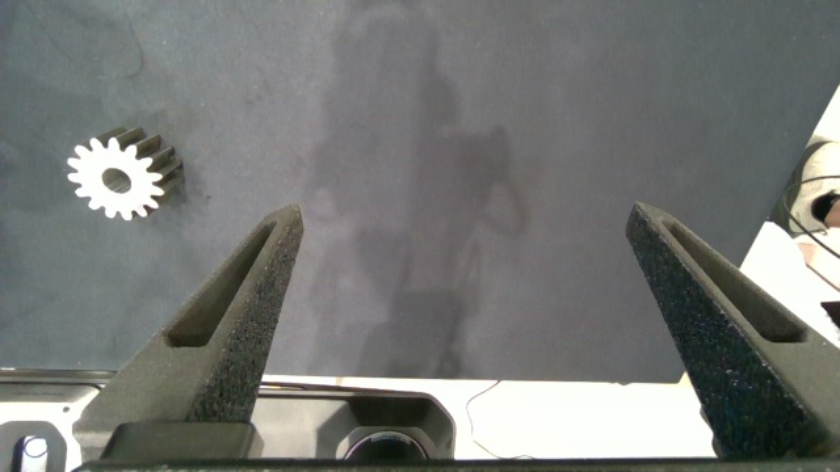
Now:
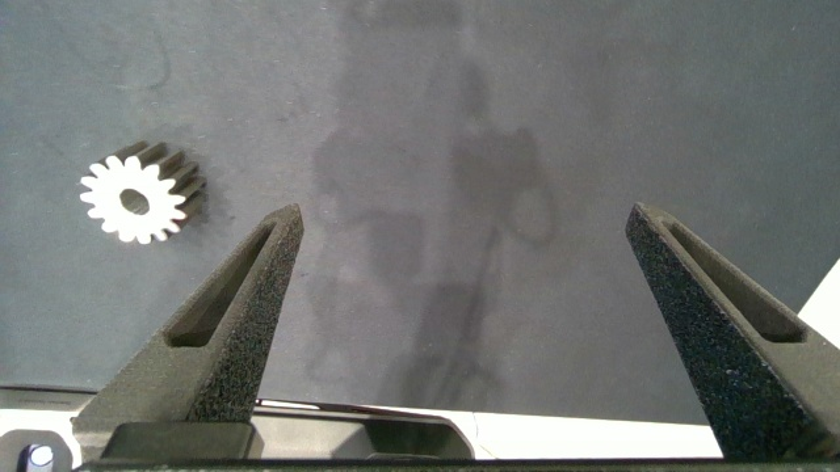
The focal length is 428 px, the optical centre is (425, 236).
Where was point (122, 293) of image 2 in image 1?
[109, 274]
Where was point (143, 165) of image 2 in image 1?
[122, 147]
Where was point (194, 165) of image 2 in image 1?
[171, 148]
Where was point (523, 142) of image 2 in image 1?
[471, 115]
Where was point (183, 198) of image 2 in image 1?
[160, 176]
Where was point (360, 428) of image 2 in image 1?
[344, 404]
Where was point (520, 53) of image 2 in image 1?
[461, 33]
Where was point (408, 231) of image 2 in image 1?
[373, 204]
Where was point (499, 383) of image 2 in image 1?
[470, 350]
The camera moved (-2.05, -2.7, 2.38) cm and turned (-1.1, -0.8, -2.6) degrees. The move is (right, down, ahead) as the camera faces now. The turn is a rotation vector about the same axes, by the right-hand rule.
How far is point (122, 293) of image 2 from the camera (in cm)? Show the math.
Same point in image 1: (109, 274)
Lens distortion: small
With the camera's turn undone = (109, 274) rotated by (1.1, 0.8, 2.6) degrees = (117, 251)
Disparity in y = 251 - 293 = -42 px
Pixels from centre = 251 - 236 = 15 px
Depth = (focal length × move down - pixels from centre × move ahead) / disparity = (428 × (-2.7) - 15 × 2.38) / (-42) = (-1155.6 - 35.7) / (-42) = -1191.3 / (-42) = 28.4 cm
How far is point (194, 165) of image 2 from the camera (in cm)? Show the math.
Same point in image 1: (171, 148)
Lens distortion: small
With the camera's turn undone = (171, 148) rotated by (1.1, 0.8, 2.6) degrees = (182, 129)
Disparity in y = 129 - 165 = -36 px
Pixels from centre = 129 - 236 = -107 px
Depth = (focal length × move down - pixels from centre × move ahead) / disparity = (428 × (-2.7) - (-107) × 2.38) / (-36) = (-1155.6 - (-254.66)) / (-36) = -900.94 / (-36) = 25.0 cm
